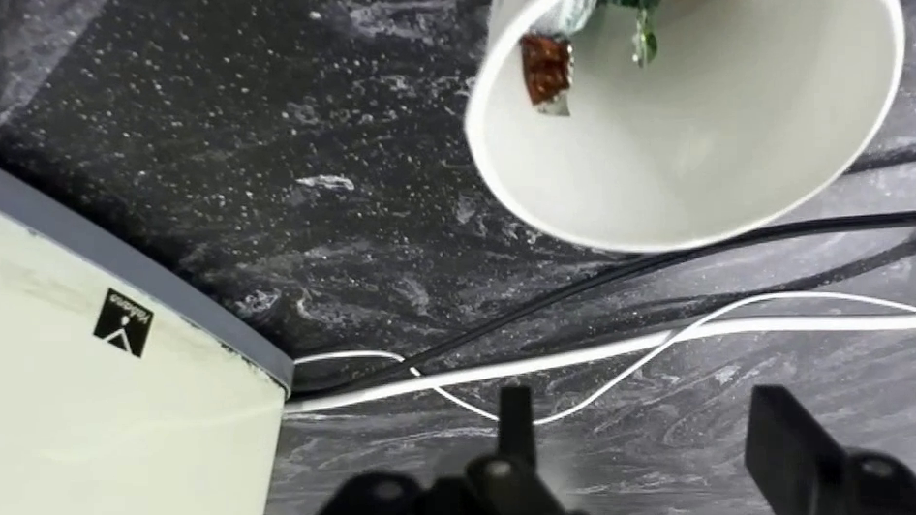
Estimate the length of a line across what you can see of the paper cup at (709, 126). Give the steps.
Actual span ≈ 9.0 cm
Endpoints: (464, 126), (880, 126)
Span in pixels = 880 − 464 = 416 px
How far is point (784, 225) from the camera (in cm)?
35.8
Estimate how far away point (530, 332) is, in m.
0.439
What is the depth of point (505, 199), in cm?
16.7
